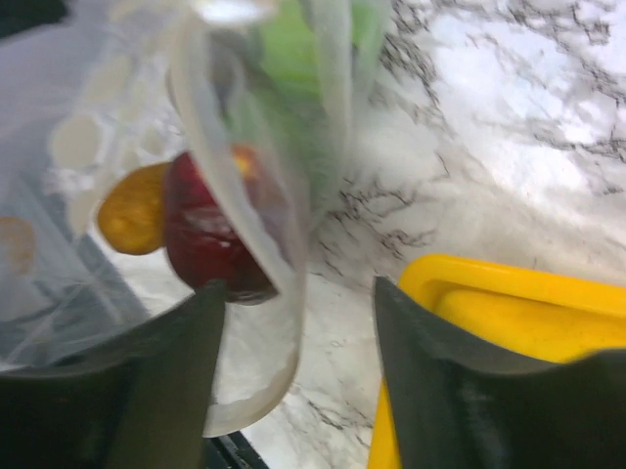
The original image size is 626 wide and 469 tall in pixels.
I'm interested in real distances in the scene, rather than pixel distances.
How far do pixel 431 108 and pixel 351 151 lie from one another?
5.9 centimetres

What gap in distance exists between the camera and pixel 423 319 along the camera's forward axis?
10.0 cm

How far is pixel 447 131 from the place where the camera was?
0.781ft

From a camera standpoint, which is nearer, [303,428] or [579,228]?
[579,228]

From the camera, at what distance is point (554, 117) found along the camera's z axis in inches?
8.29

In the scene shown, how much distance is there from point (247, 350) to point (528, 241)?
0.214 metres

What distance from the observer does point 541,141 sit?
0.700 ft

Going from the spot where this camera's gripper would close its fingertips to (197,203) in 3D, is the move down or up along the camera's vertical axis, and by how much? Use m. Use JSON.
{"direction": "up", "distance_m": 0.034}

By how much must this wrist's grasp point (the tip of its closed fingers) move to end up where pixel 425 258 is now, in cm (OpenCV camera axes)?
(5.8, -0.9, 3.2)

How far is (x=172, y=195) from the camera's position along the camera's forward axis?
0.561ft

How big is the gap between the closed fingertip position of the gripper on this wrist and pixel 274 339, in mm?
158

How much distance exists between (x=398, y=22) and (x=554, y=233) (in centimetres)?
16.8

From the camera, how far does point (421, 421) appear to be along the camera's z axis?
3.19 inches

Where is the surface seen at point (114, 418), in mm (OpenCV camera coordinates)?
(-34, 30, 63)

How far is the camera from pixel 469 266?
0.171 meters

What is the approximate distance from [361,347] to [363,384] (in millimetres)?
25

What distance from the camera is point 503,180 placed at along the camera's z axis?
0.727ft

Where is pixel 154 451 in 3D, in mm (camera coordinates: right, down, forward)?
(-34, 45, 79)

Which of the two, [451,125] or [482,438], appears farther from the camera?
[451,125]

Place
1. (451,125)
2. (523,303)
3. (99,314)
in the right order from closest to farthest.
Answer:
1. (523,303)
2. (451,125)
3. (99,314)

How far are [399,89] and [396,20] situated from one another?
49mm

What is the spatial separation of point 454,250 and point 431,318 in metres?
0.144

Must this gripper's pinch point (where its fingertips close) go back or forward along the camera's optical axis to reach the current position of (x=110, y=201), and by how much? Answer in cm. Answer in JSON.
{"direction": "forward", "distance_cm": 4.9}

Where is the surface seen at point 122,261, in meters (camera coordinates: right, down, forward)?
(-0.195, 0.025, 0.386)

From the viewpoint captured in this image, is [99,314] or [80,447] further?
[99,314]

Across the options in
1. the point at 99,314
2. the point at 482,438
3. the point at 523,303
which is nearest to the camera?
the point at 482,438

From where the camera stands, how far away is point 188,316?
10.4cm
